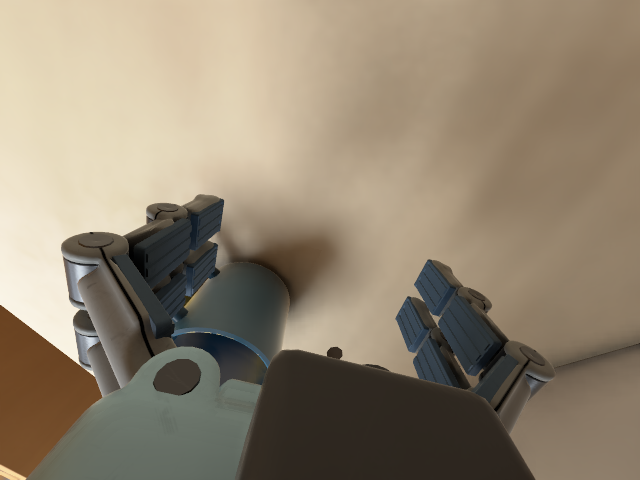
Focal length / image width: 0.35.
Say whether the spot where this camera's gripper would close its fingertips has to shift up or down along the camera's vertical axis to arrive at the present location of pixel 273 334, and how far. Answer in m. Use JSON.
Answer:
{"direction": "down", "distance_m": 0.056}

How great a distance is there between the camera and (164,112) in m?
0.19

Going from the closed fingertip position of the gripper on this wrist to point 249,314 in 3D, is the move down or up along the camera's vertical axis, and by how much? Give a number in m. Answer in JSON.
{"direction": "down", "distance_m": 0.039}

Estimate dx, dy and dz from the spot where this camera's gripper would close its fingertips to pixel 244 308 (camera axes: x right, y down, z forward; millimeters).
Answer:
(-54, 35, 30)

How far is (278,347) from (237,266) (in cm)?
8.2

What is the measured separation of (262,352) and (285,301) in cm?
7.0

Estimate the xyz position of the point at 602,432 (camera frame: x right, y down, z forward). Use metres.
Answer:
(0.261, 0.178, 0.228)

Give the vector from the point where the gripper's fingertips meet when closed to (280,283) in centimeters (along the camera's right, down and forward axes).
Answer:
(-3.7, 2.7, 8.6)

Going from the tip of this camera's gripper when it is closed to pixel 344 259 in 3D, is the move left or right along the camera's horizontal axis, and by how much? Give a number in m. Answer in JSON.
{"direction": "right", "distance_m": 0.024}

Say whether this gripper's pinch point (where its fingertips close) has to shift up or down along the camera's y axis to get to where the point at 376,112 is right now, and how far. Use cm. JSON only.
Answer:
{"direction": "up", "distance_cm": 10.9}

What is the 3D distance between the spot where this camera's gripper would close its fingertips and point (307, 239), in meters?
0.08

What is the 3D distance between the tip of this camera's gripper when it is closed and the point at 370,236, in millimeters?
90

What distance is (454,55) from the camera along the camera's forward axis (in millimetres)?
167

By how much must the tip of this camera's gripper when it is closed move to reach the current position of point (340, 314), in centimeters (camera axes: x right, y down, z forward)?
(2.3, 6.4, 11.3)

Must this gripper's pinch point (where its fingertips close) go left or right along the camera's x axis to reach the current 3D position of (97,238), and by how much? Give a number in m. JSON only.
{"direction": "left", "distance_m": 0.065}

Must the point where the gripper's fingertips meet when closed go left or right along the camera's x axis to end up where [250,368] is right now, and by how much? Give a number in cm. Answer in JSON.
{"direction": "left", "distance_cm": 6.2}

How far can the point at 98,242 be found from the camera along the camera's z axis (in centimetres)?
7.2

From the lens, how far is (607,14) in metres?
0.16

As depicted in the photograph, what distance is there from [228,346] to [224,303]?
90mm

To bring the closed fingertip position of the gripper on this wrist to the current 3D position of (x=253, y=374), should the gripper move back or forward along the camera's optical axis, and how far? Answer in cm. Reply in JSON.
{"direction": "forward", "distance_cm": 6.5}
